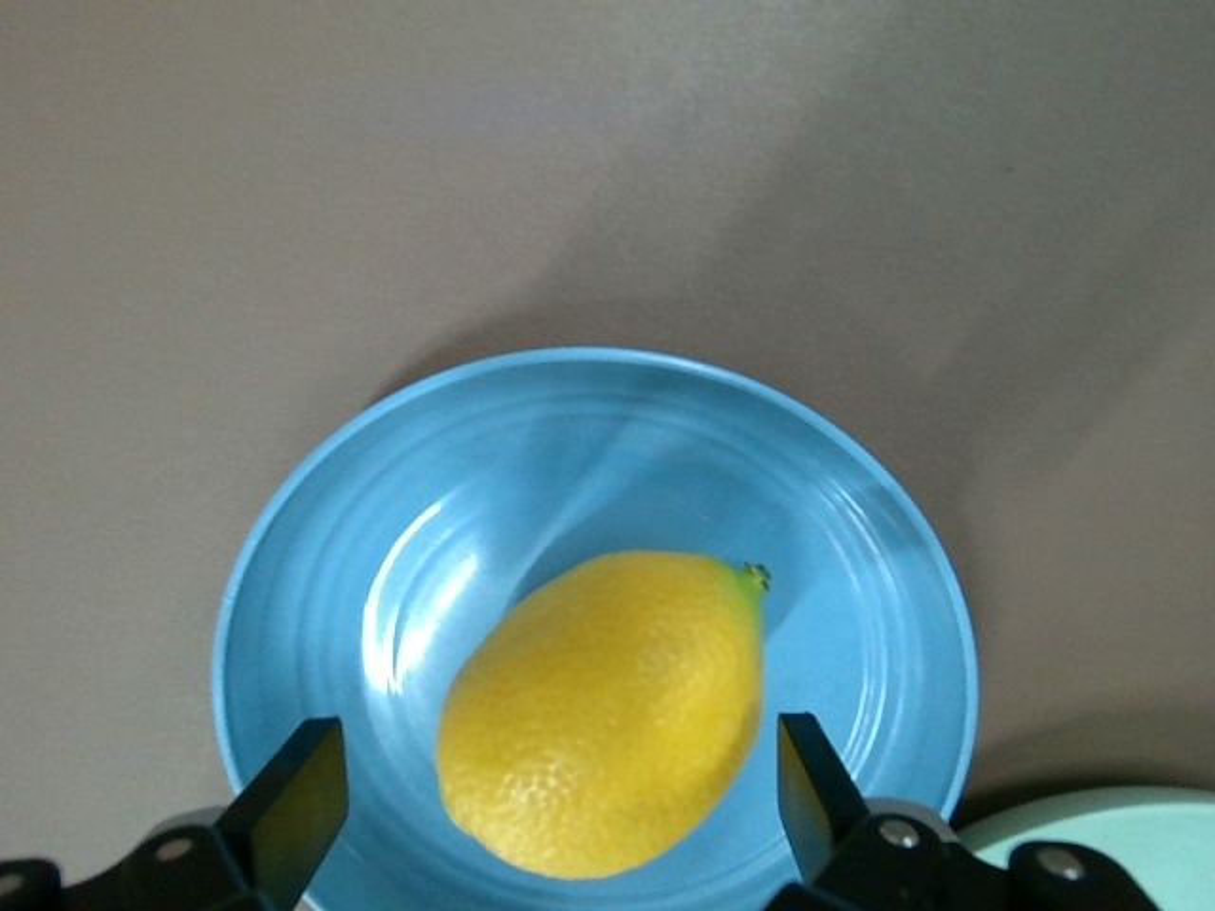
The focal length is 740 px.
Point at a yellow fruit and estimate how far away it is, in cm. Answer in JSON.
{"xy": [600, 720], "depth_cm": 15.3}
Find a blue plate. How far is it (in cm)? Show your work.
Location: (507, 469)
Opposite edges: (219, 630), (971, 630)
Span in the image = 971 - 219 = 752 px
True span ≈ 18.3 cm
Depth = focal length · true span / span in the image = 740 · 18.3 / 752 = 18.0 cm
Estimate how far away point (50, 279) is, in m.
0.19
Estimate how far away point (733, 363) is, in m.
0.19
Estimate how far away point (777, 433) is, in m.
0.17
